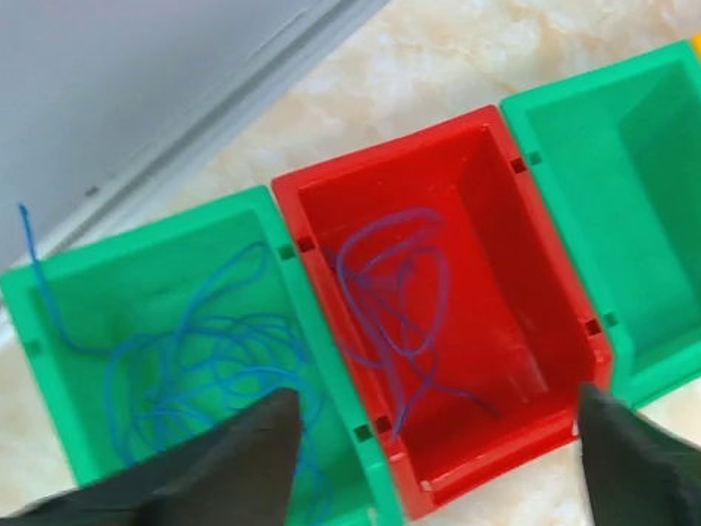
If this image were projected onto a see-through screen, is the end green bin @ (43, 312) on the left or right for viewers behind the screen? Answer: right
Measured horizontally, which side edge of the photo is a shorter distance from the end green bin @ (43, 312): left or right? Answer: left
